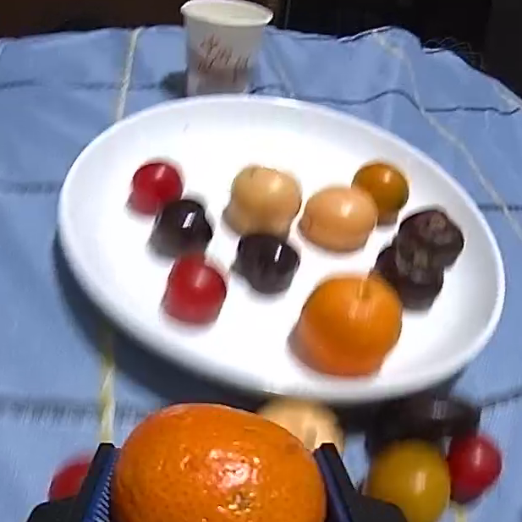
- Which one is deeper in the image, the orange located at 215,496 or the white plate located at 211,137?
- The white plate
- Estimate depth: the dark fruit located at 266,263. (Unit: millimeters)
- ~260 mm
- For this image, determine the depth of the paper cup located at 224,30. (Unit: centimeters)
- ~35.6 cm
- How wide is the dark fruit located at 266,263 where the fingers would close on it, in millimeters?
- ~31 mm
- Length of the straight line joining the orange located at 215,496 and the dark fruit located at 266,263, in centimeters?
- ~18.4 cm
